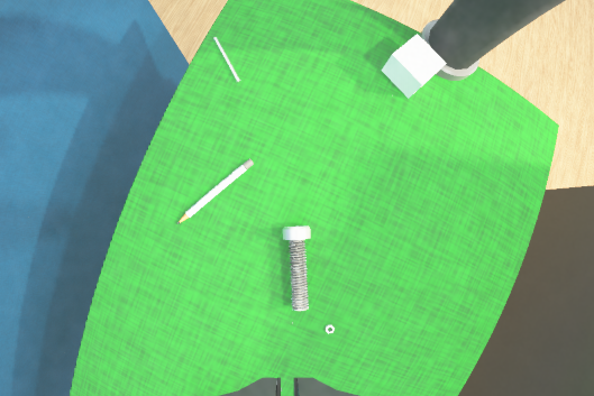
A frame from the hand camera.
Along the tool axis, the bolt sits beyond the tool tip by 0.233 meters.
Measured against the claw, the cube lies right.
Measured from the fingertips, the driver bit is 0.375 meters away.
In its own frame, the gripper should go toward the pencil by 0.080 meters to the left and 0.099 meters up.
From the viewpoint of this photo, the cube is 0.333 meters away.
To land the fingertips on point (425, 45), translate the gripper 0.164 meters to the right, 0.273 meters up and 0.212 meters forward.
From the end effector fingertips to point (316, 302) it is 0.261 meters.
